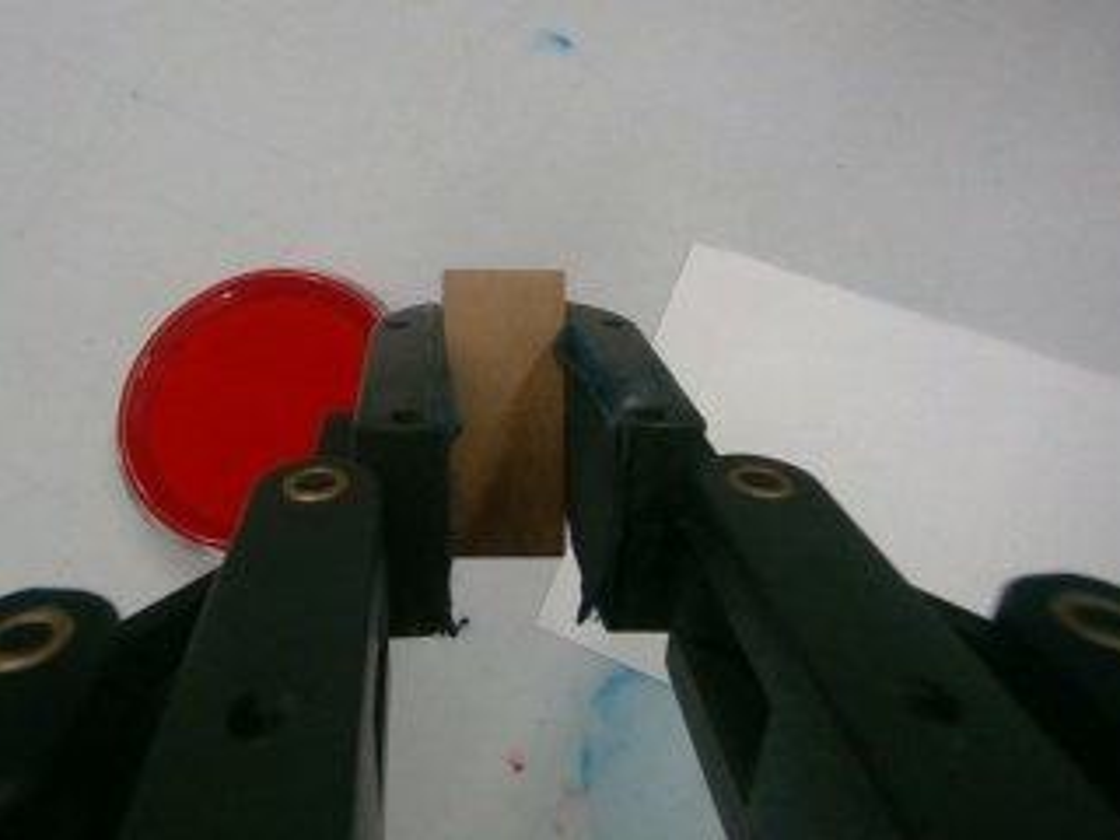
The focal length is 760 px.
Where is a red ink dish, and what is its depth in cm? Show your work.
Position in the image: (246, 400)
Edges: (140, 494), (335, 278)
Size in the image = sqrt((335 - 140)^2 + (494 - 278)^2) = 291 px
True size: about 7.4 cm
Depth = focal length * true size / size in the image = 760 * 7.4 / 291 = 19.3 cm
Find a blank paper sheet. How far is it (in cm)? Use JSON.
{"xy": [922, 435], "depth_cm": 18.5}
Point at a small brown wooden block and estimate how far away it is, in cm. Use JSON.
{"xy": [505, 411], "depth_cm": 10.2}
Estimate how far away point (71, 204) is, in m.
0.239
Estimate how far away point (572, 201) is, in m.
0.218
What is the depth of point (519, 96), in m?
0.233
